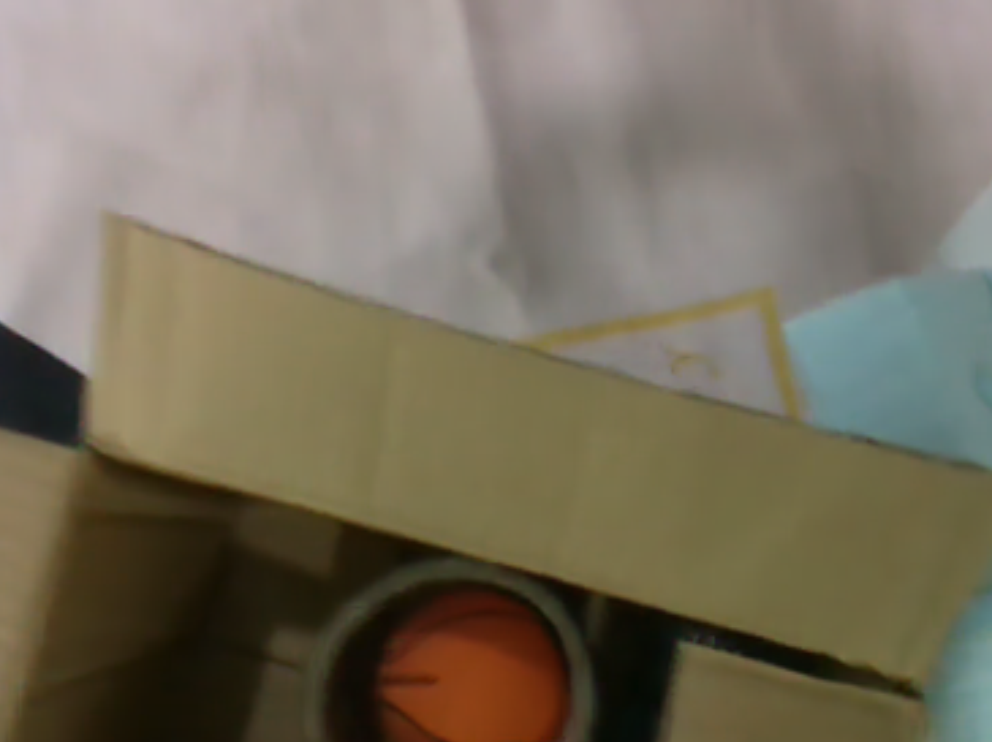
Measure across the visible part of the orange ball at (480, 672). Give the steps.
Real span ~ 5.6 cm
Edges: (378, 690), (563, 658)
Span in the image = sqrt((563 - 378)**2 + (690 - 658)**2) = 188 px
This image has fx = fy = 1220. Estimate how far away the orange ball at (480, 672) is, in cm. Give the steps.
Distance = focal length * real span / span in the image = 1220 * 5.6 / 188 = 36.3 cm
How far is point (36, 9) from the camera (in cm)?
43.5
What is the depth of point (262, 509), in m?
0.416
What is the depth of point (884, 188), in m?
0.425
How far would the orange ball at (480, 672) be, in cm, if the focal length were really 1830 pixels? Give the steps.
Distance = focal length * real span / span in the image = 1830 * 5.6 / 188 = 54.5 cm
